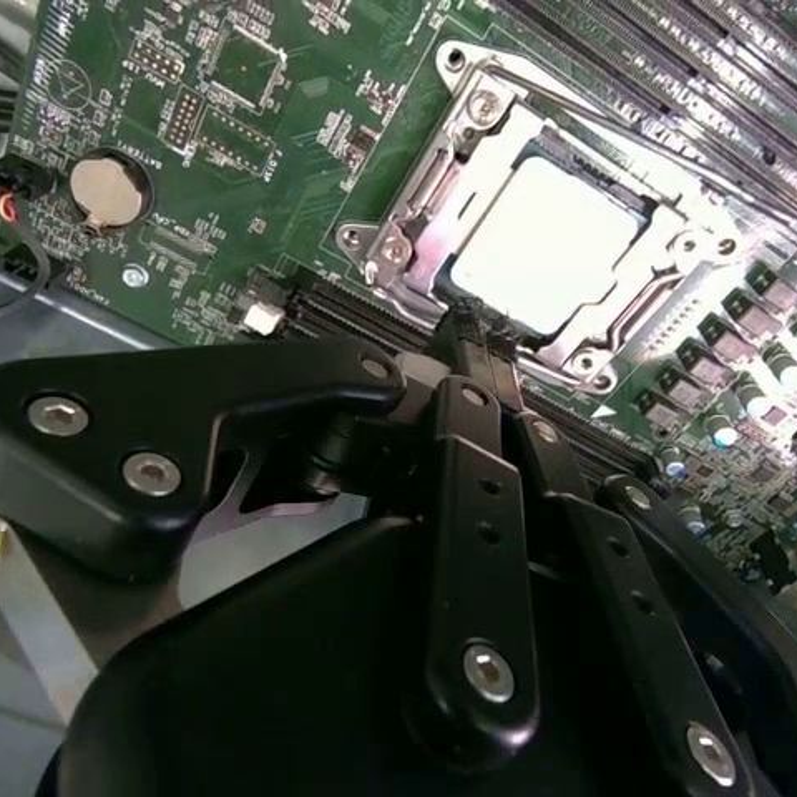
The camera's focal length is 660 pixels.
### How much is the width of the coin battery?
22 millimetres

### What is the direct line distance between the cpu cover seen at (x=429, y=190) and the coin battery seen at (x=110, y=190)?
89 millimetres

